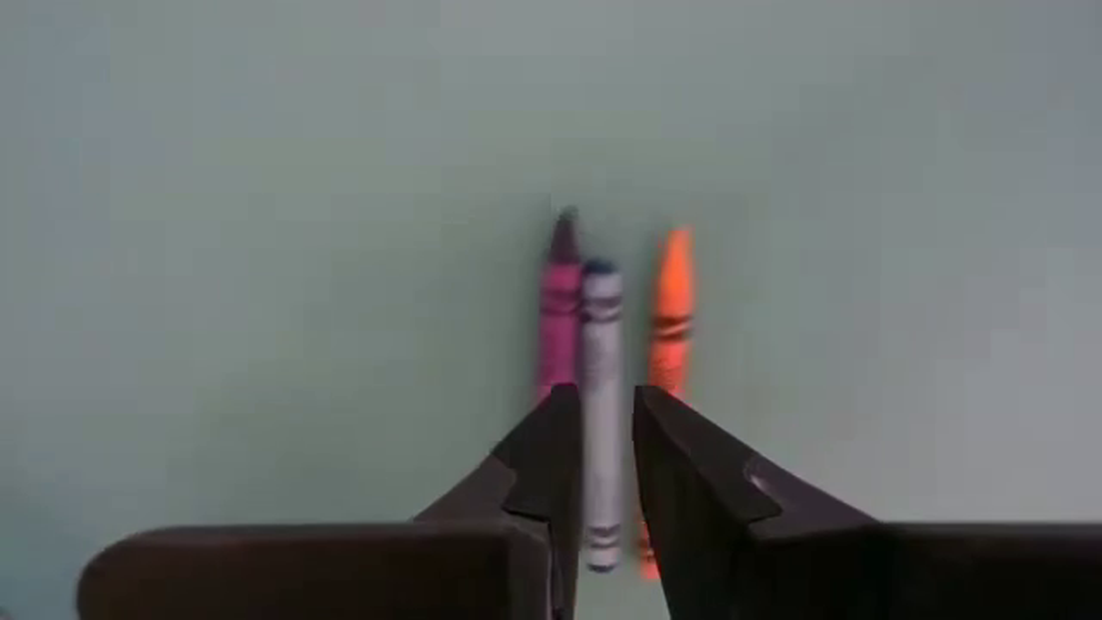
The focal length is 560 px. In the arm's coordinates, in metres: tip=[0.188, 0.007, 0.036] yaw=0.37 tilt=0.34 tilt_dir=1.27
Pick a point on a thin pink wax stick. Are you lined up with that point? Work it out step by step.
Thin pink wax stick: pixel (560, 310)
Where the gripper would land: (555, 368)
Error right in the image: about 0.001 m
Error up in the image: about 0.017 m
Image right, in the arm's axes = (cos(yaw), sin(yaw)) = (cos(0.37), sin(0.37)) = (0.932, 0.362)
Image up, in the arm's axes = (-sin(yaw), cos(yaw)) = (-0.362, 0.932)
Move = error right * image right + error up * image up = 0.001 * (0.932, 0.362) + 0.017 * (-0.362, 0.932) = (-0.005, 0.016) m
New position = tip + move = (0.188, 0.007) + (-0.005, 0.016) = (0.183, 0.023) m
Distance to move = sqrt((-0.005)^2 + 0.016^2) = 0.017 m
Lined up (within 0.02 m)? 0.017 < 0.02, so yes
